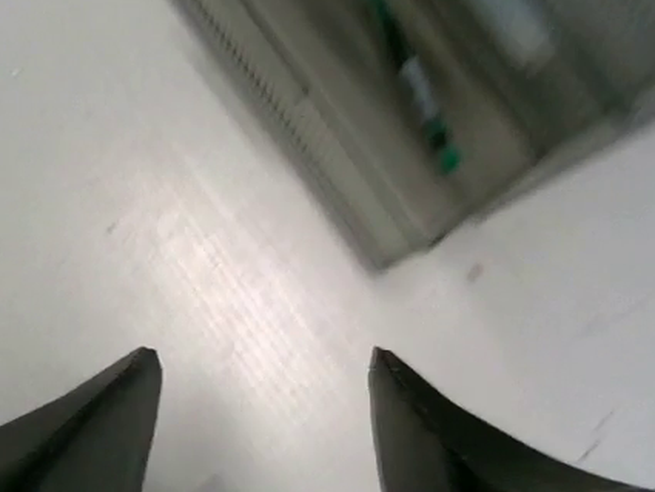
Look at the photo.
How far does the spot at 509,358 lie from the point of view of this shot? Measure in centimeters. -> 32.2 centimeters
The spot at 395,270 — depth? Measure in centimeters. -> 31.7 centimeters
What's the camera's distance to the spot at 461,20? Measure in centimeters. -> 26.9 centimeters
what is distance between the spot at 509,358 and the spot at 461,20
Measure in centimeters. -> 16.9 centimeters
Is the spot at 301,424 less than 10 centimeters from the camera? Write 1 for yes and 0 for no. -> 0
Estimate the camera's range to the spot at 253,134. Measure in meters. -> 0.315 meters
